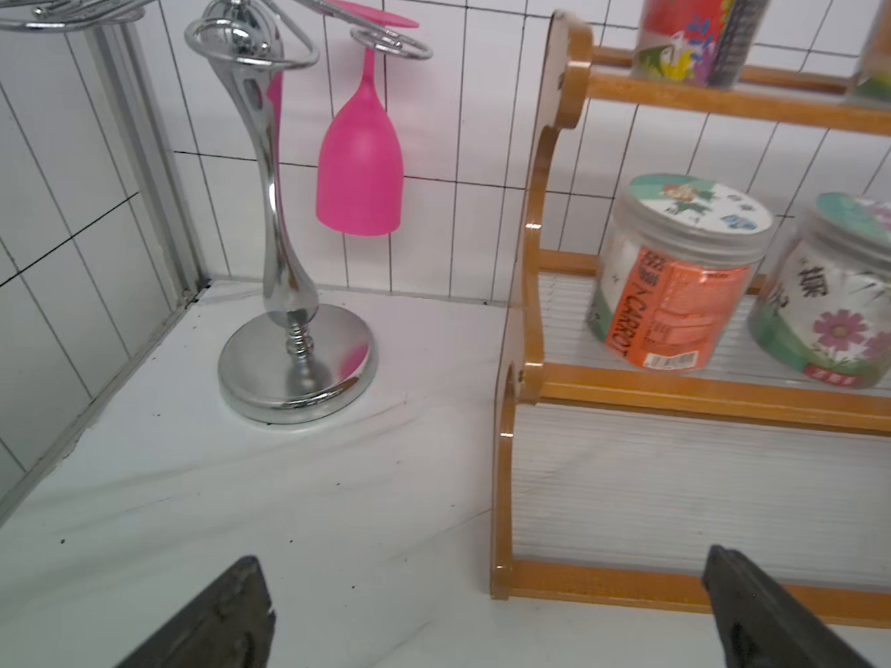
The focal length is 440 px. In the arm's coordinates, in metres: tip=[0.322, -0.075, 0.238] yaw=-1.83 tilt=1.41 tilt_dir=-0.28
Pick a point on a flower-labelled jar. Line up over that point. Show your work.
Flower-labelled jar: at (851, 291)
Spot straight below the gripper: below the image
Error right in the image ≈ 0.199 m
Error up in the image ≈ 0.148 m
Image right, in the arm's axes = (cos(yaw), sin(yaw)) = (cos(-1.83), sin(-1.83)) = (-0.256, -0.967)
Image up, in the arm's axes = (-sin(yaw), cos(yaw)) = (0.967, -0.256)
Move = error right × image right + error up × image up = 0.199 × (-0.256, -0.967) + 0.148 × (0.967, -0.256) = (0.092, -0.230) m
Target = tip + move = (0.322, -0.075) + (0.092, -0.230) = (0.414, -0.305) m
Length of the move = √(0.092² + (-0.230)²) = 0.248 m
Lined up to begin with (within 0.02 m)? 0.248 ≥ 0.02, so no
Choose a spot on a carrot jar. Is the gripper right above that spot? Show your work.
Carrot jar: at (672, 284)
Spot straight below the gripper: below the image
Error right in the image ≈ 0.103 m
Error up in the image ≈ 0.146 m
Image right, in the arm's axes = (cos(yaw), sin(yaw)) = (cos(-1.83), sin(-1.83)) = (-0.256, -0.967)
Image up, in the arm's axes = (-sin(yaw), cos(yaw)) = (0.967, -0.256)
Move = error right × image right + error up × image up = 0.103 × (-0.256, -0.967) + 0.146 × (0.967, -0.256) = (0.115, -0.137) m
Target = tip + move = (0.322, -0.075) + (0.115, -0.137) = (0.437, -0.212) m
Length of the move = √(0.115² + (-0.137)²) = 0.179 m
Lined up (within 0.02 m)? 0.179 ≥ 0.02, so no
